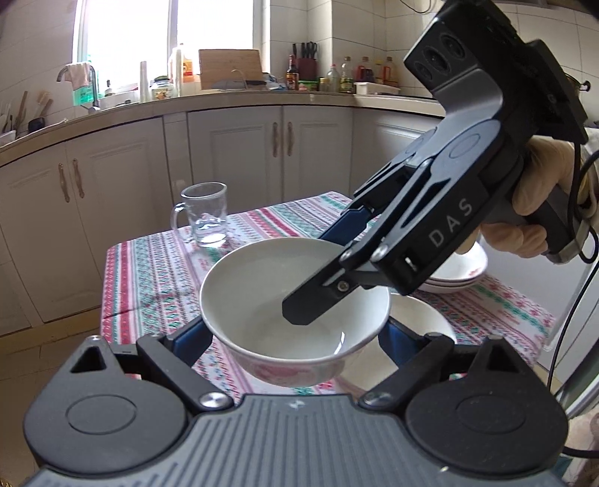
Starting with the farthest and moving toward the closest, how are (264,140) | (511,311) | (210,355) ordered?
1. (264,140)
2. (511,311)
3. (210,355)

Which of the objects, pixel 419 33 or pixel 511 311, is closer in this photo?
pixel 511 311

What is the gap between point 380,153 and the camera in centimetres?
111.1

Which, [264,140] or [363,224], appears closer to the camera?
[363,224]

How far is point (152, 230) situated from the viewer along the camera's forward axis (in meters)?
0.96

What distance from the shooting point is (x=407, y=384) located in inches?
2.53

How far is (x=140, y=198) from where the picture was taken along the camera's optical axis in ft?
2.89

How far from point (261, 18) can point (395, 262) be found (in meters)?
1.79

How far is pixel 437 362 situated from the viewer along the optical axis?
7.4 centimetres

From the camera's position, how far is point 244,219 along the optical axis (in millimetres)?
569

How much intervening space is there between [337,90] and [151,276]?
4.415 feet

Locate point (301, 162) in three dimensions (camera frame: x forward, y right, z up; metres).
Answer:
(1.156, 0.019, 0.392)

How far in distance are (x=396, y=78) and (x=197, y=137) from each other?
4.004ft

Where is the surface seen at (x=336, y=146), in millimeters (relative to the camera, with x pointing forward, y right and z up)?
(1200, 178, 486)

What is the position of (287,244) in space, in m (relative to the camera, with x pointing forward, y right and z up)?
(0.196, -0.007, 0.007)

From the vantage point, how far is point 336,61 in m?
1.23

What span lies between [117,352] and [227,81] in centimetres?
145.4

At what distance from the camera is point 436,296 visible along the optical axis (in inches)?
13.95

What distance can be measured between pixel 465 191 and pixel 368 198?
0.388 ft

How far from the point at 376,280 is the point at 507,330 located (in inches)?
12.87

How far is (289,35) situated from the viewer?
126.1cm

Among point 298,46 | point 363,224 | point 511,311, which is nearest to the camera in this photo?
point 363,224

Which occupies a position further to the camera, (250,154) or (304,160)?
(304,160)
